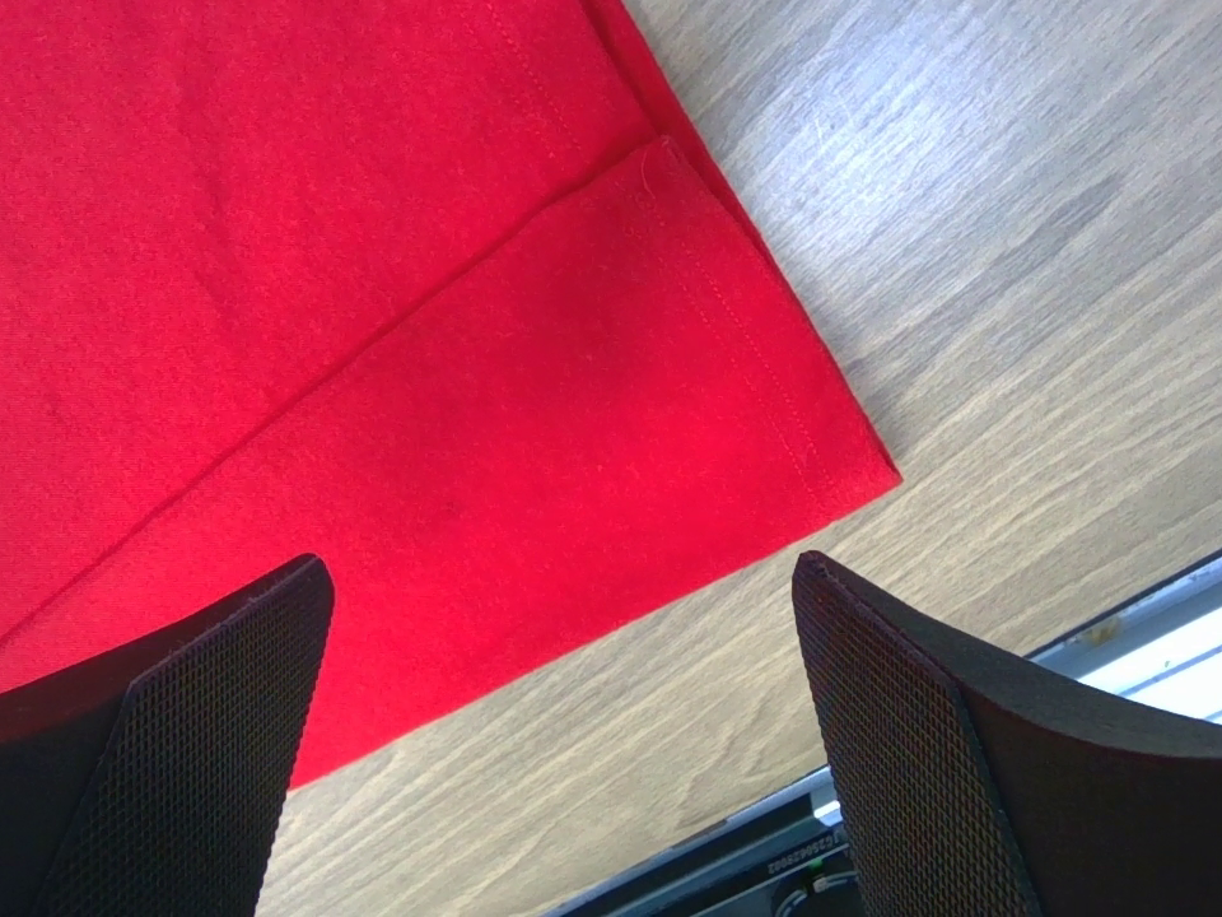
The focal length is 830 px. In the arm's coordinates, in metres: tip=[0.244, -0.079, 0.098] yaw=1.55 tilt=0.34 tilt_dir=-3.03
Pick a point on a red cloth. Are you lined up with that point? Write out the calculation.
Red cloth: pixel (271, 278)
Where the gripper would land: (585, 376)
Error right in the picture ≈ -0.082 m
Error up in the picture ≈ 0.027 m
Picture right, in the arm's axes = (cos(yaw), sin(yaw)) = (cos(1.55), sin(1.55)) = (0.021, 1.000)
Picture up, in the arm's axes = (-sin(yaw), cos(yaw)) = (-1.000, 0.021)
Move = error right × picture right + error up × picture up = -0.082 × (0.021, 1.000) + 0.027 × (-1.000, 0.021) = (-0.029, -0.081) m
Goal = tip + move = (0.244, -0.079) + (-0.029, -0.081) = (0.215, -0.160) m
Length of the move = √((-0.029)² + (-0.081)²) = 0.086 m
Lined up (within 0.02 m)? 0.086 ≥ 0.02, so no
